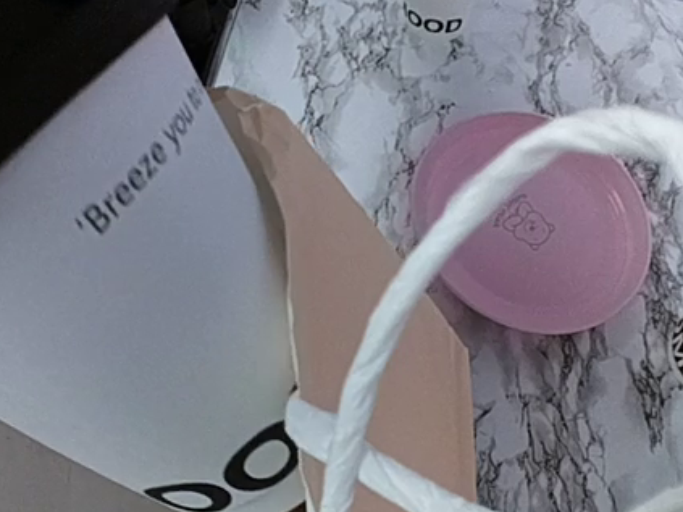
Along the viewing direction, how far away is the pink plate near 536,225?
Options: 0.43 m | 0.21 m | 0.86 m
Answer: 0.43 m
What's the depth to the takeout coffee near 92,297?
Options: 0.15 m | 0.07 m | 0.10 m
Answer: 0.07 m
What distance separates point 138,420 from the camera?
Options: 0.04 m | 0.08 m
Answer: 0.08 m
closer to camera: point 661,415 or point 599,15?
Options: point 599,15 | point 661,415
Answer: point 661,415
